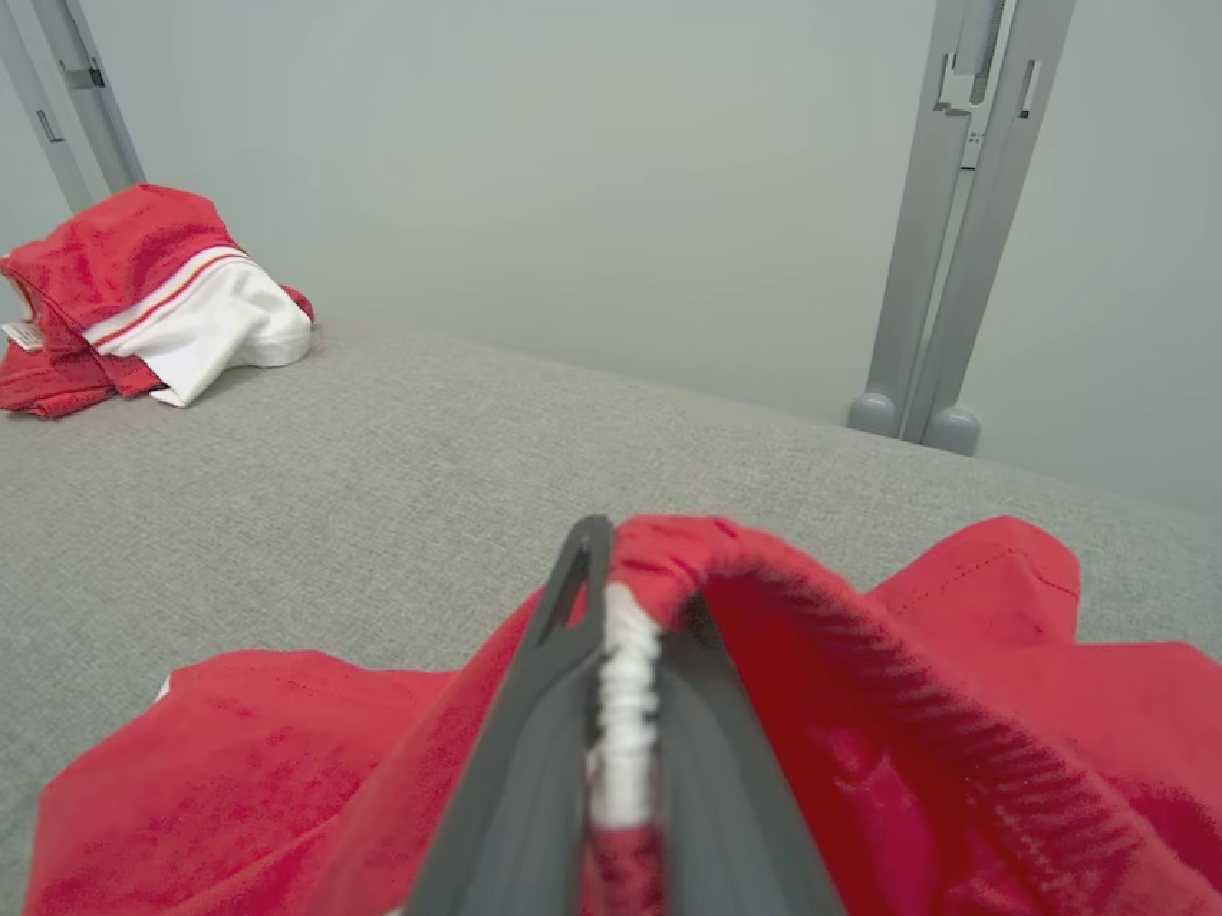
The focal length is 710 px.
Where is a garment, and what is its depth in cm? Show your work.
Location: (160, 307)
Edges: (3, 361), (250, 258)
Apparent size = √((250 − 3)² + (361 − 258)²) = 268 px
Real size ≈ 15.1 cm
Distance from the camera = focal length × real size / apparent size = 710 × 15.1 / 268 = 40.0 cm
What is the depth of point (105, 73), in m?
0.848
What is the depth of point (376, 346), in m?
0.470
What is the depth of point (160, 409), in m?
0.403
